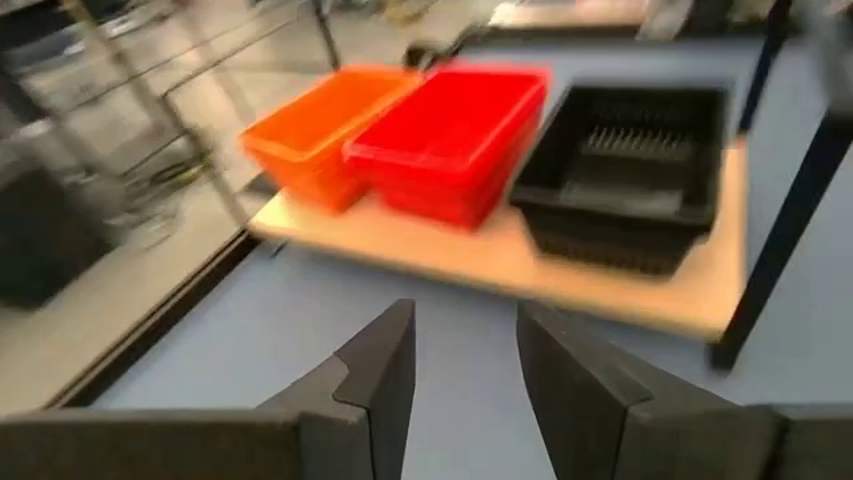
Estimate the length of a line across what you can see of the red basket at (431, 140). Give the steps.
Actual size ≈ 16.5 cm
Opposite edges: (391, 206), (528, 69)
Size in pixels = √((528 − 391)² + (206 − 69)²) = 194 px
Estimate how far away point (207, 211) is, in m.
2.15
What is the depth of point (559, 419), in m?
0.08
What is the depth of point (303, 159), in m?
0.34
